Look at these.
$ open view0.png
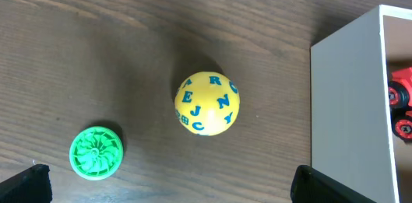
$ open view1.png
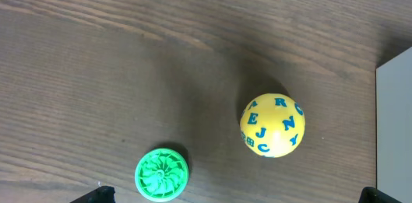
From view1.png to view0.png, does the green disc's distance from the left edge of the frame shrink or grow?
shrink
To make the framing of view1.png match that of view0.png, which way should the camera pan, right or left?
right
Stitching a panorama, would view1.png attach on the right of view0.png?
no
